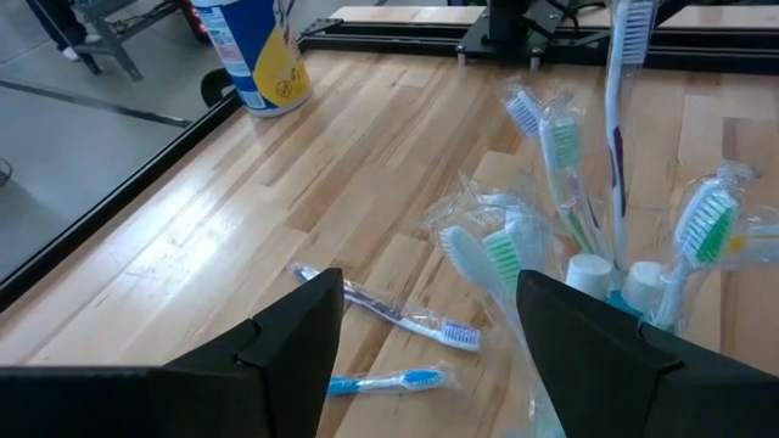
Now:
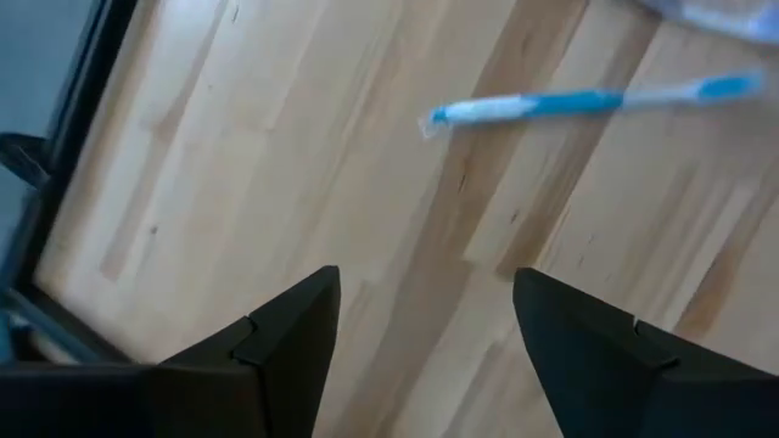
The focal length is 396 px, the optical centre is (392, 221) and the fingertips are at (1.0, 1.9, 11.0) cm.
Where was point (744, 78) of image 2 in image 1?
[439, 372]
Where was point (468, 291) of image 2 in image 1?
out of view
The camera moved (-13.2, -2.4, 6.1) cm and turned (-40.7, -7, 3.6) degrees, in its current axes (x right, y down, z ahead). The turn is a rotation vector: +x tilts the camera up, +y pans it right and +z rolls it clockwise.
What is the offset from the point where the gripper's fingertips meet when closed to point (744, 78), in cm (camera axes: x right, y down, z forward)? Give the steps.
In image 1: (439, 372)
Lens distortion: small
Corrected for the turn = (439, 372) rotated by (40.7, 7, -3.6) degrees = (491, 73)
Parallax in x = 491 - 744 = -253 px
Pixels from centre = 491 - 392 = 99 px
Depth = (focal length · move right - pixels from centre · move ahead) / parallax = (396 · (-13.2) - 99 · 6.1) / (-253) = (-5227.2 - 603.9) / (-253) = -5831.1 / (-253) = 23.0 cm
Right of the camera ≈ 20.8 cm
Down from the camera ≈ -8.5 cm
From the fingertips = (right, down, depth) - fingertips = (20.8, -8.5, 23.0) - (1.0, 1.9, 11.0) = (19.8, -10.4, 12.0) cm
Is that point where the fingertips would close? no
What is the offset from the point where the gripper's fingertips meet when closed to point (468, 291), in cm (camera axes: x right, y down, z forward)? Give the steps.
In image 1: out of view, so can't triangulate
Depth ≈ 27.0 cm
Right of the camera = (x - centre x) · depth / focal length = (468 - 392) · 27.0 / 396 = 5.2 cm
Down from the camera = (y - centre y) · depth / focal length = (291 - 221) · 27.0 / 396 = 4.8 cm
From the fingertips = (right, down, depth) - fingertips = (5.2, 4.8, 27.0) - (1.0, 1.9, 11.0) = (4.2, 2.9, 16.0) cm
Is that point where the fingertips would close? no
